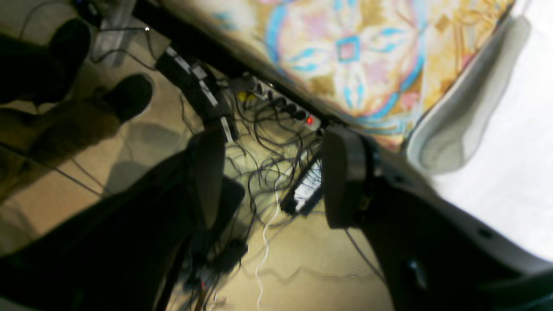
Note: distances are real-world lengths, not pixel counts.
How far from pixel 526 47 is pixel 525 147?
69mm

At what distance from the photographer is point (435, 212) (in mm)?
61

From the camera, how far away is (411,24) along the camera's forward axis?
5.06 inches

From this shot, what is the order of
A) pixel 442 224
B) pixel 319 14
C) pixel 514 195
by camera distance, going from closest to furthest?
pixel 442 224 < pixel 319 14 < pixel 514 195

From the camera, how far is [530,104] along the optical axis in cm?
14.9

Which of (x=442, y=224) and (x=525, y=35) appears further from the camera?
(x=525, y=35)

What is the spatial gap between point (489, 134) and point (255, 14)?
168 millimetres

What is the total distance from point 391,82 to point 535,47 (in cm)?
8.8

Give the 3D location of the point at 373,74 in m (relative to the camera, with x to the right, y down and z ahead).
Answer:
(0.054, -0.049, 0.138)

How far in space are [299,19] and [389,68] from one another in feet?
0.192

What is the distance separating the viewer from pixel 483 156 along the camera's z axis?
16.2 centimetres

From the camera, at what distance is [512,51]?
135 millimetres

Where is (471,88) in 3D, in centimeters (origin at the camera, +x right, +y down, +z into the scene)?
(11.7, -4.3, 14.3)

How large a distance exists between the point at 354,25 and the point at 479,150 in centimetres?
12.2

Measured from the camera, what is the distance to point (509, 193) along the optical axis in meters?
0.176

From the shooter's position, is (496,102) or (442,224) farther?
(496,102)

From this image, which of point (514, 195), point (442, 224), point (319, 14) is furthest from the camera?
point (514, 195)

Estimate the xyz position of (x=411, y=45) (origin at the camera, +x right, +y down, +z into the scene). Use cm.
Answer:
(7.4, -6.4, 13.2)

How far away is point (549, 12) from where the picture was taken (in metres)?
0.128

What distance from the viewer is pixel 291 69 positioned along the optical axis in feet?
0.445

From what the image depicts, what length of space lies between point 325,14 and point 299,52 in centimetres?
2.3

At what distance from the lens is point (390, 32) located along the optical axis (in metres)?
0.130

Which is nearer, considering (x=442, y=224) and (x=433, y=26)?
(x=442, y=224)
